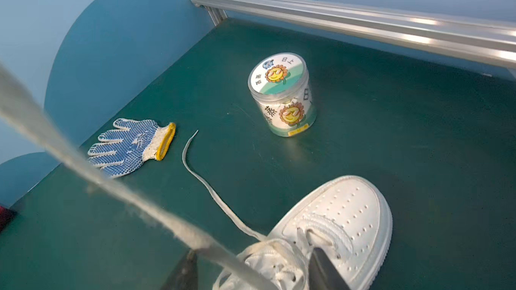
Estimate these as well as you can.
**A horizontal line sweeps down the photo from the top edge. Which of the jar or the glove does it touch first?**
the jar

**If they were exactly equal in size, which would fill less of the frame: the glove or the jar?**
the glove

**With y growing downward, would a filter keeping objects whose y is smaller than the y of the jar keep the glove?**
no

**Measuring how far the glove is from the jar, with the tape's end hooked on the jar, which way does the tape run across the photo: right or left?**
left

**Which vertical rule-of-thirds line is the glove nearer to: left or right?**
left

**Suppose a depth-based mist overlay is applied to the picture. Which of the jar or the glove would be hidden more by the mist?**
the glove

